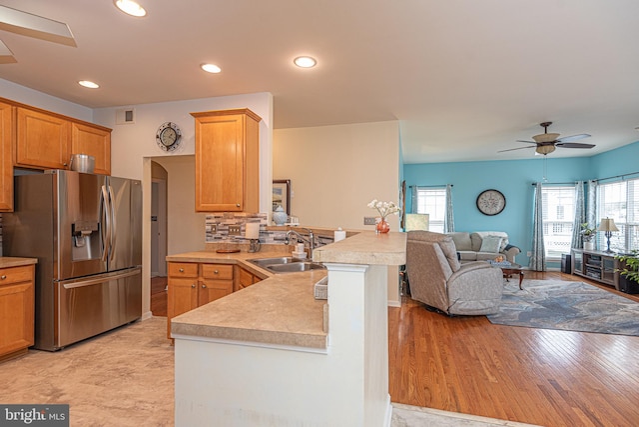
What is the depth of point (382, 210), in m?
2.297
